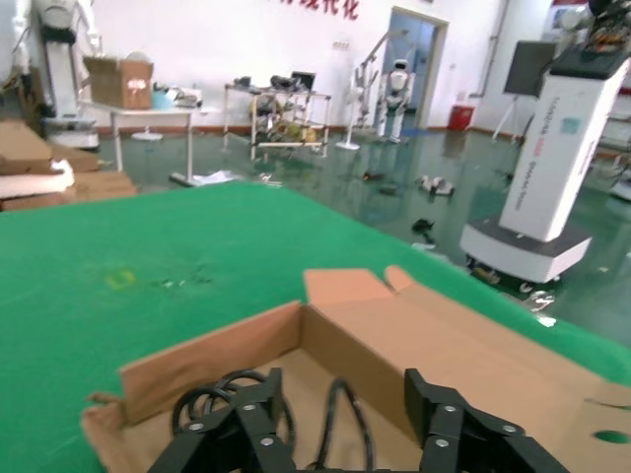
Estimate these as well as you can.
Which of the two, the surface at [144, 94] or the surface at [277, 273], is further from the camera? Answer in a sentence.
Of the surface at [144, 94] and the surface at [277, 273], the more distant from the viewpoint is the surface at [144, 94].

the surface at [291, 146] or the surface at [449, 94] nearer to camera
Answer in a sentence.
Of the surface at [291, 146] and the surface at [449, 94], the lower depth value goes to the surface at [291, 146].

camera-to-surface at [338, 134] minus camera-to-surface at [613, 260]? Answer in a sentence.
The surface at [338, 134] is farther from the camera than the surface at [613, 260] by 11.0 ft.

